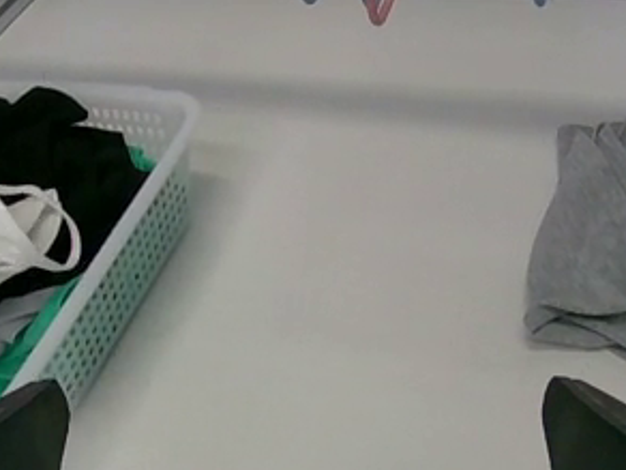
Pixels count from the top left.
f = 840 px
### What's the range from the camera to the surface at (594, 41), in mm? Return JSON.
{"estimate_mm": 785}

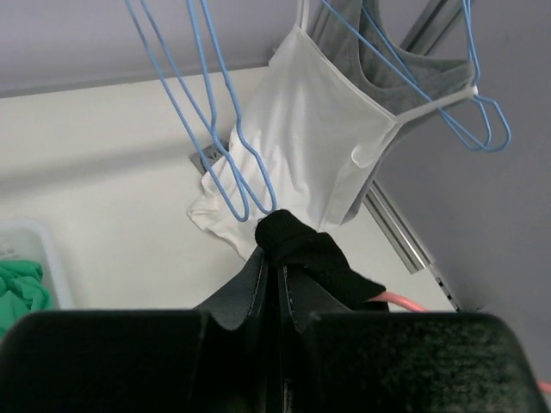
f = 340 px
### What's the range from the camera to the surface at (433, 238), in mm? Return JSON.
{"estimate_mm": 718}

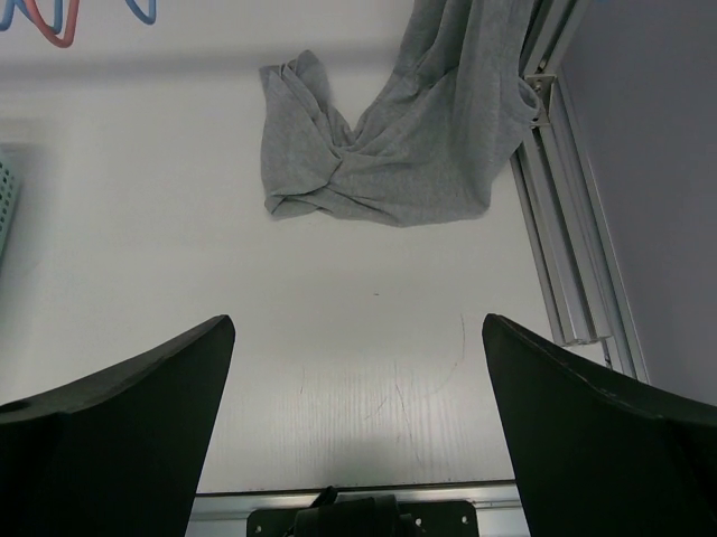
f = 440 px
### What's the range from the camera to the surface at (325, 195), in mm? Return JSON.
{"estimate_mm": 487}

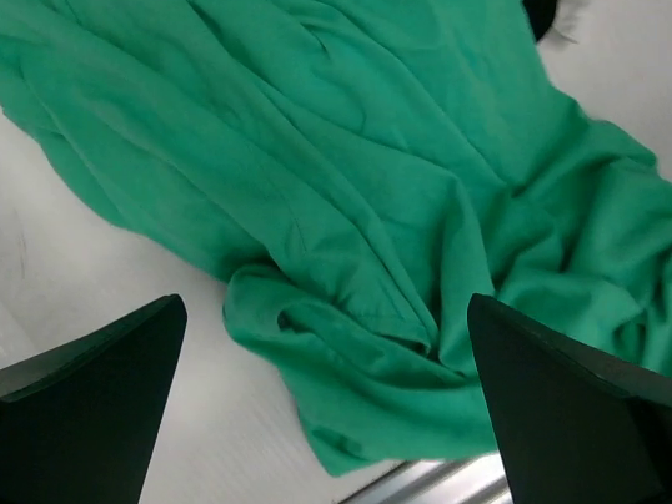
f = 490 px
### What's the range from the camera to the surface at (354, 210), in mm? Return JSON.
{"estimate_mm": 235}

